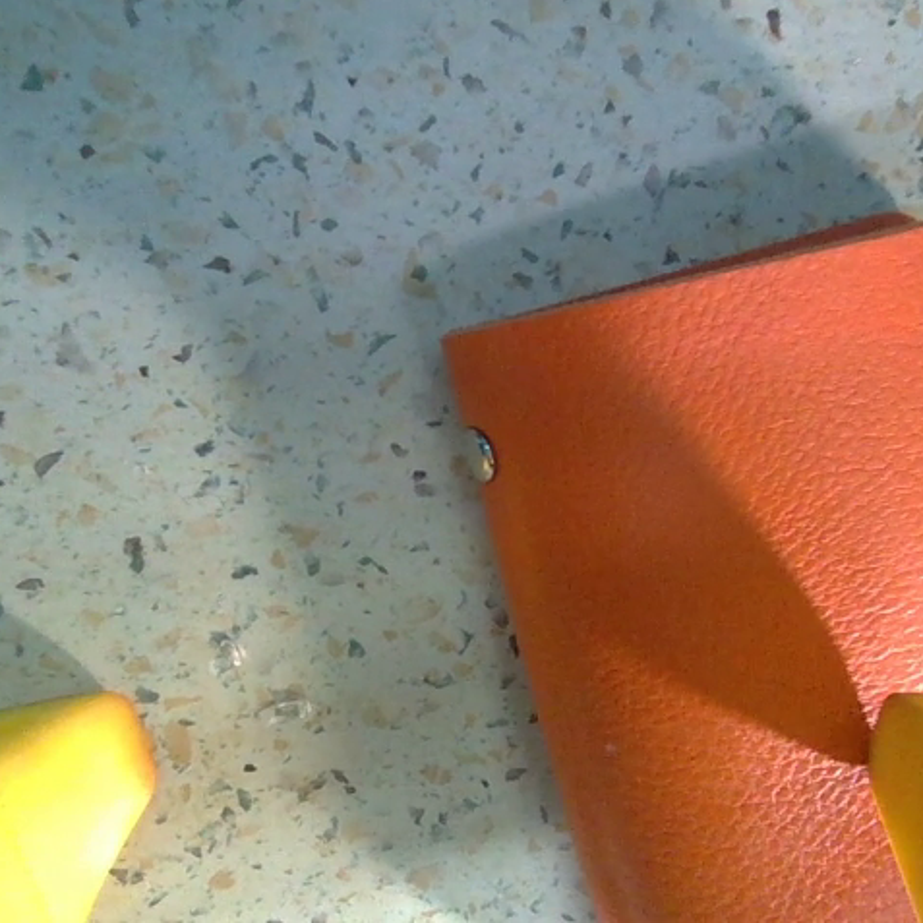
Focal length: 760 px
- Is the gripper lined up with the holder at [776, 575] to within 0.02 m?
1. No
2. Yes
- 1
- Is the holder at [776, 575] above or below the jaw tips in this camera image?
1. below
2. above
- 2
